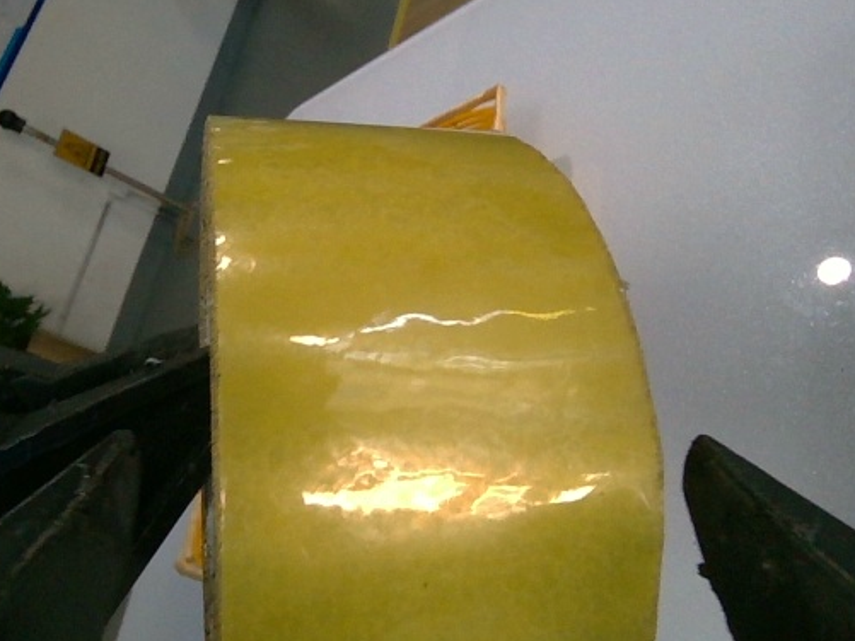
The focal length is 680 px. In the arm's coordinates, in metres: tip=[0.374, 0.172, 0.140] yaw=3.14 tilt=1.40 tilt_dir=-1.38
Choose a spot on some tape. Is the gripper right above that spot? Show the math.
Tape: pixel (408, 413)
Where the gripper would land: (409, 453)
Error right in the image ≈ 0.014 m
Error up in the image ≈ -0.007 m, after correcting for the viewing angle (in raw pixels, the point is above the landing spot)
Image right, in the arm's axes = (cos(yaw), sin(yaw)) = (cos(3.14), sin(3.14)) = (-1.000, 0.002)
Image up, in the arm's axes = (-sin(yaw), cos(yaw)) = (-0.002, -1.000)
Move = error right × image right + error up × image up = 0.014 × (-1.000, 0.002) + (-0.007) × (-0.002, -1.000) = (-0.014, 0.007) m
Goal = tip + move = (0.374, 0.172) + (-0.014, 0.007) = (0.360, 0.179) m
Distance to move = √((-0.014)² + 0.007²) = 0.016 m
Lined up (within 0.02 m)? 0.016 < 0.02, so yes
